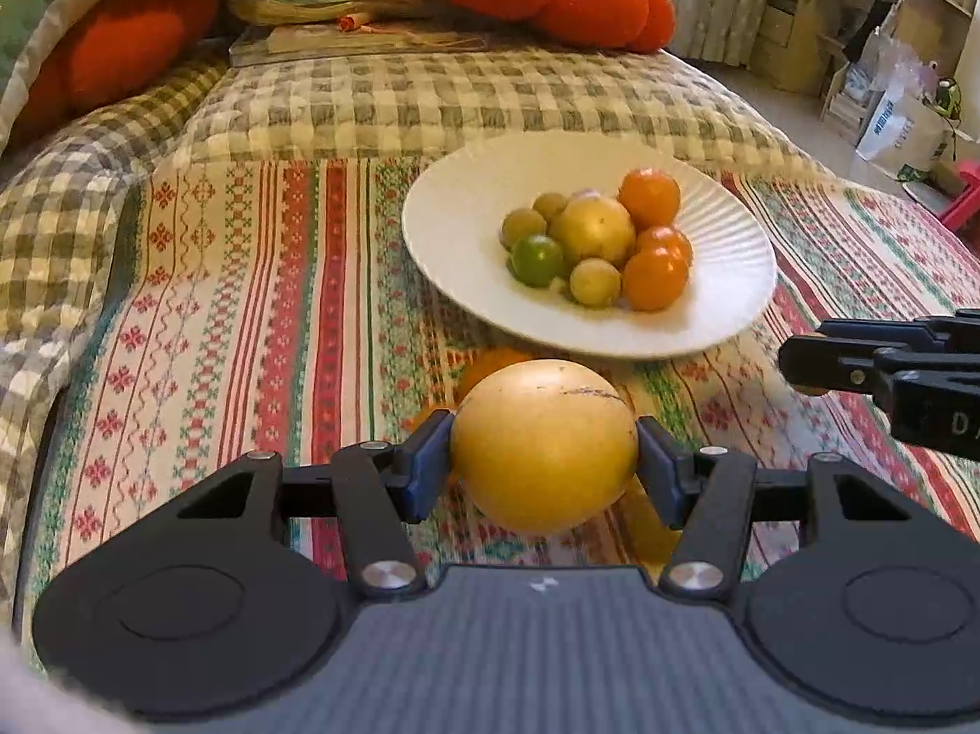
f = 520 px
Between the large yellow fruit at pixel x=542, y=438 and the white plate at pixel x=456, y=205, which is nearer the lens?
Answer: the large yellow fruit
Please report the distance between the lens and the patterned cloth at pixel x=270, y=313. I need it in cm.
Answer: 26.9 centimetres
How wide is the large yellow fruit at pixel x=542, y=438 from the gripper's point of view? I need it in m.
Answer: 0.047 metres
